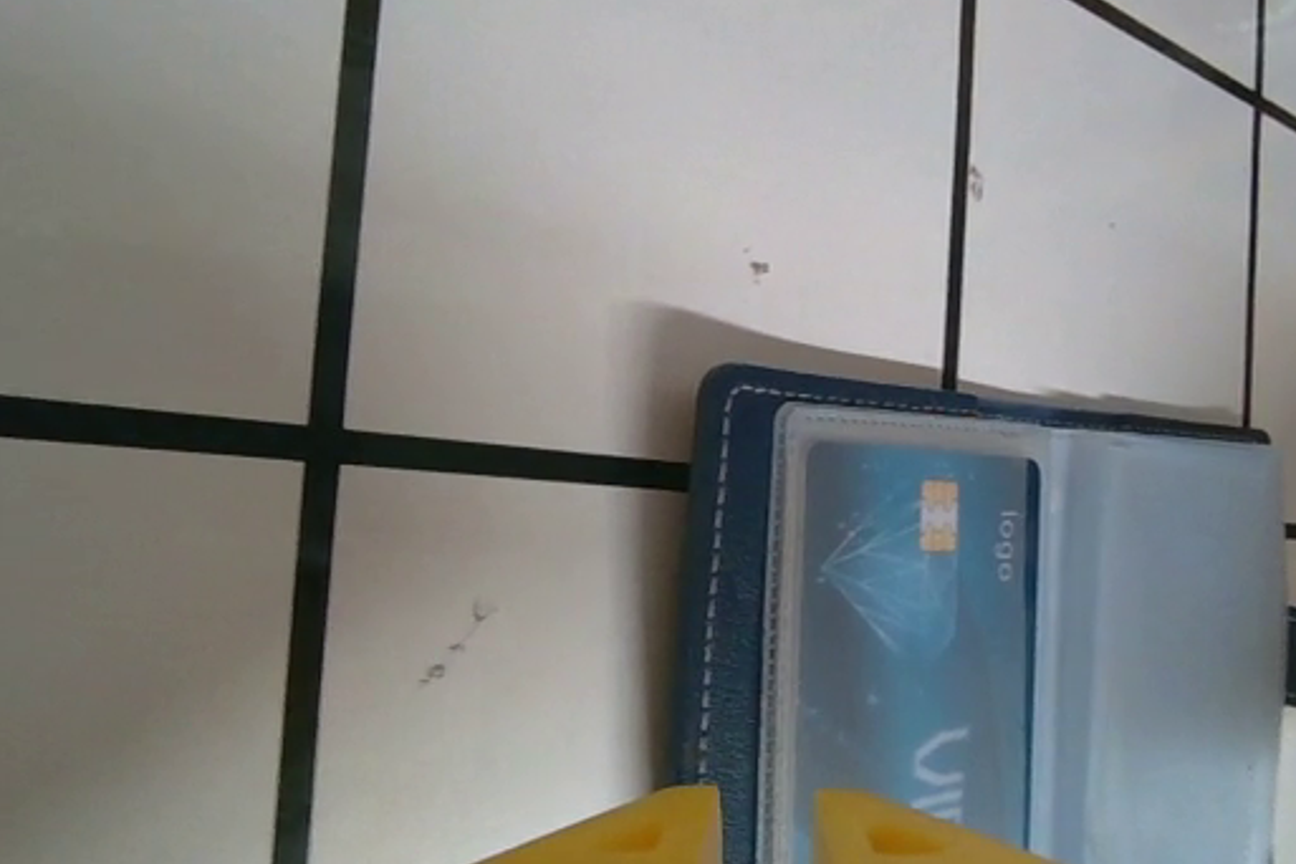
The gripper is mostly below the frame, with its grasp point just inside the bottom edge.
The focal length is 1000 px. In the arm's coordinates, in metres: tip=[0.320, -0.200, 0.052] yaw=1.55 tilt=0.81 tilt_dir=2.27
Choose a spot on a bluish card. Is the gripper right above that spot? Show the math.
Bluish card: at (918, 554)
Spot straight below the gripper: (557, 746)
Error right in the image ≈ 0.053 m
Error up in the image ≈ 0.023 m
Image right, in the arm's axes = (cos(yaw), sin(yaw)) = (cos(1.55), sin(1.55)) = (0.021, 1.000)
Image up, in the arm's axes = (-sin(yaw), cos(yaw)) = (-1.000, 0.021)
Move = error right · image right + error up · image up = 0.053 · (0.021, 1.000) + 0.023 · (-1.000, 0.021) = (-0.022, 0.053) m
Target = tip + move = (0.320, -0.200) + (-0.022, 0.053) = (0.298, -0.147) m
Length of the move = √((-0.022)² + 0.053²) = 0.057 m
Lined up (within 0.02 m)? 0.057 ≥ 0.02, so no
